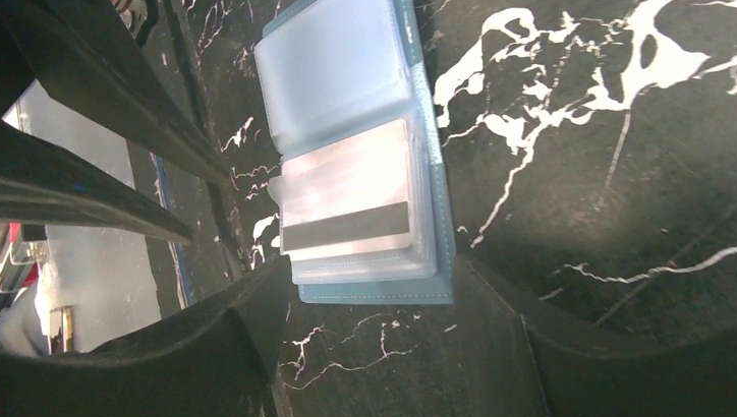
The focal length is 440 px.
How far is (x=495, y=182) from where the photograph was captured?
0.168 m

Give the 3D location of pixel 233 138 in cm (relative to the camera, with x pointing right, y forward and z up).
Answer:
(-9.1, 29.8, 4.7)

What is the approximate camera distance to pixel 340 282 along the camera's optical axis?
218 mm

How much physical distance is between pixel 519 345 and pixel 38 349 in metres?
0.979

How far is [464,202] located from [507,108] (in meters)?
0.040

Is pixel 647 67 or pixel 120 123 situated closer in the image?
pixel 647 67

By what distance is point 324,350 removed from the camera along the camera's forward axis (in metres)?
0.241

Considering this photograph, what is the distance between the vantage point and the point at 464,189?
17.8cm

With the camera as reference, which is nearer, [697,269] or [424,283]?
[697,269]

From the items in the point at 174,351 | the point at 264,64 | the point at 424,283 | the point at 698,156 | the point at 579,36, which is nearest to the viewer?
the point at 174,351

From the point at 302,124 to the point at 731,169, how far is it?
17.5 centimetres

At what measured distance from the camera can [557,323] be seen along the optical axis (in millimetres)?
83

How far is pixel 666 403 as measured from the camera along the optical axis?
4.5cm

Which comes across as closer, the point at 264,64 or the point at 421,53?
the point at 421,53

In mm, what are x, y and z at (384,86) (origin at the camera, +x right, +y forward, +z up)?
(7, 193, 53)

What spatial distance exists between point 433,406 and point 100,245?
0.455 metres

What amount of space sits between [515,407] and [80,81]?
151 mm

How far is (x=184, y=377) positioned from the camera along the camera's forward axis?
0.226 feet

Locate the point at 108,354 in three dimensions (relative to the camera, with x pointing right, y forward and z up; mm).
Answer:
(-40, 67, -22)

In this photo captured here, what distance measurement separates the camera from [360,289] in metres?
0.212

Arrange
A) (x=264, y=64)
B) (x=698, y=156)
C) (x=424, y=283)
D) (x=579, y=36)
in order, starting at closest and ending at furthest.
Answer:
(x=698, y=156) < (x=579, y=36) < (x=424, y=283) < (x=264, y=64)

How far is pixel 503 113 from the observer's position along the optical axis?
0.165 metres

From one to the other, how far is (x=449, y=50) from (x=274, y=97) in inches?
4.03
